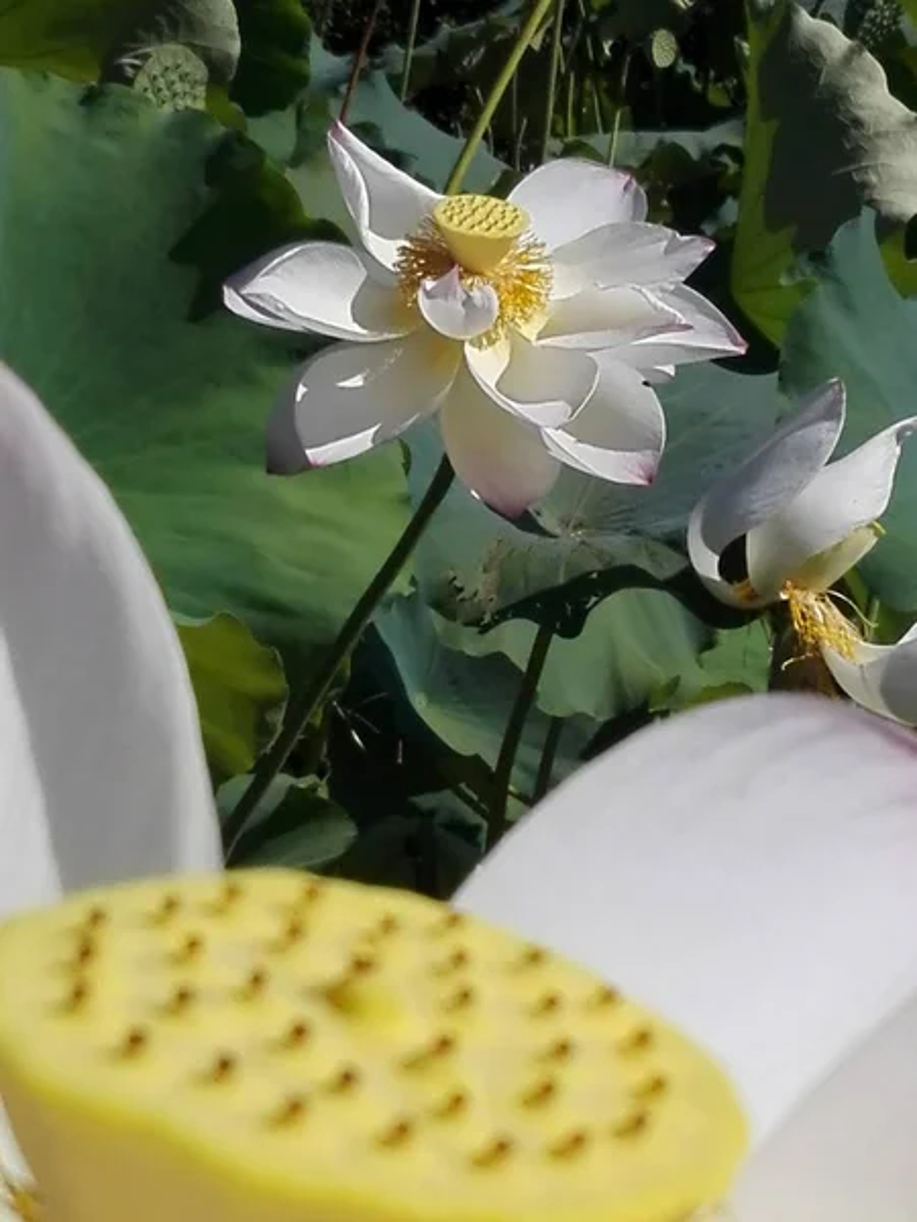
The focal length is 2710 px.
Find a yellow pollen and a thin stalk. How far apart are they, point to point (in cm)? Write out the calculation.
Yellow pollen: at (479, 259), depth ≈ 106.7 cm
Thin stalk: at (335, 658), depth ≈ 110.5 cm
Difference in the image plane ≈ 16.9 cm
Depth difference = 110.5 - 106.7 = 3.8 cm
Total distance = √(difference in the image plane² + depth difference²) = √(16.9² + 3.8²) = 17.3 cm
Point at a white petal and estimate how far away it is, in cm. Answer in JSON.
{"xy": [765, 481], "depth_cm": 107.4}
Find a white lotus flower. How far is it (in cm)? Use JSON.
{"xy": [486, 324], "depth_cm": 103.1}
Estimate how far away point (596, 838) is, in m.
0.827
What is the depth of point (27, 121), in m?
1.279
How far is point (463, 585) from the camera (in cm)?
130.1
